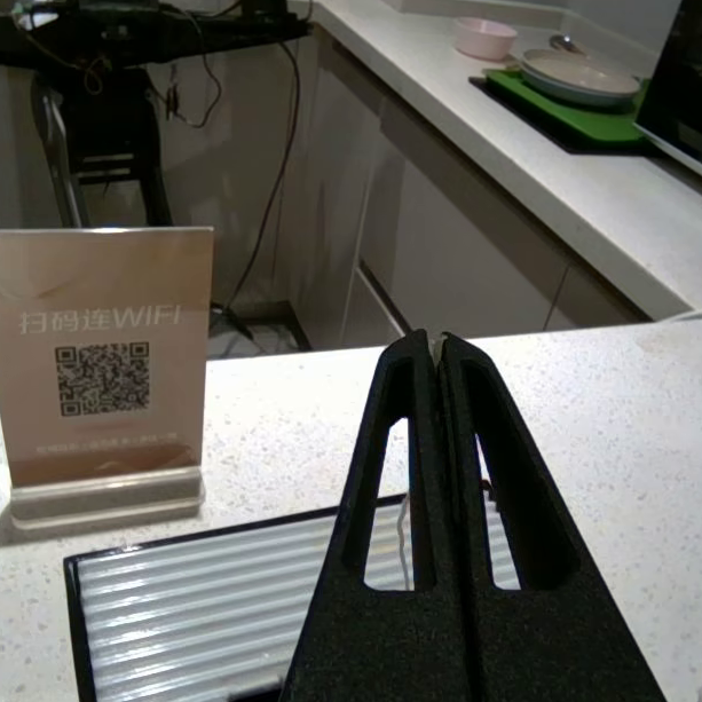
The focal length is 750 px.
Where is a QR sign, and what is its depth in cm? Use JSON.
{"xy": [101, 369], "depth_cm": 36.5}
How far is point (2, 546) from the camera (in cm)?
37.2
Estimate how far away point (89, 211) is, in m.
1.354
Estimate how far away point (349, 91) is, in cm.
145.2
